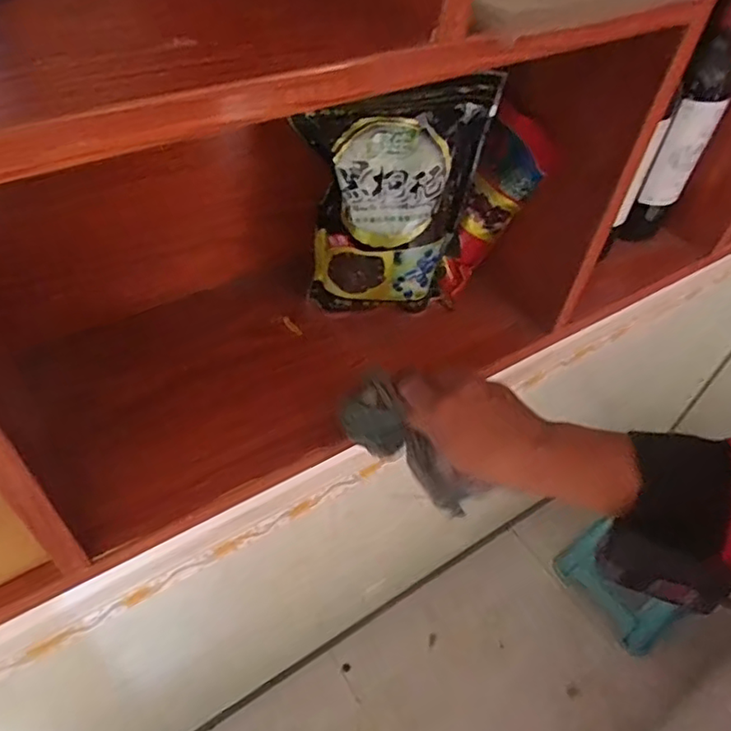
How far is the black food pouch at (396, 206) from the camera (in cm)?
53.8
